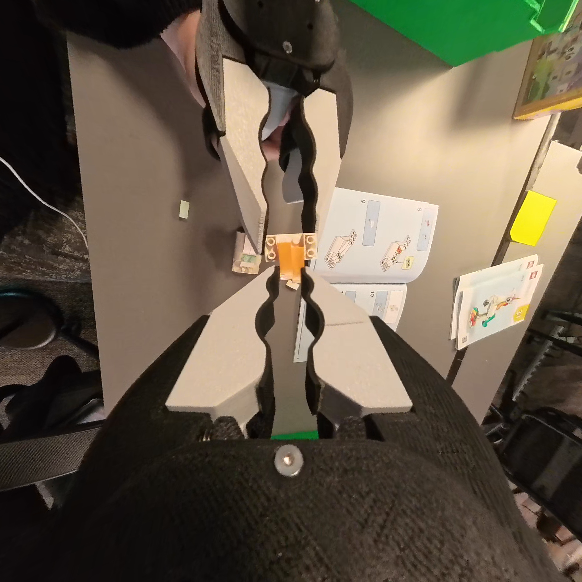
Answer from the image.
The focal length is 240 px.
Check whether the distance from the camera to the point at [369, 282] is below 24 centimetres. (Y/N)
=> N
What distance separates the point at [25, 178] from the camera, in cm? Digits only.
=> 28.0
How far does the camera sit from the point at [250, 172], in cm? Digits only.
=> 13.4
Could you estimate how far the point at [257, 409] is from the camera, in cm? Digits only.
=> 7.6
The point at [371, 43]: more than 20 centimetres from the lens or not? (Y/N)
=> Y
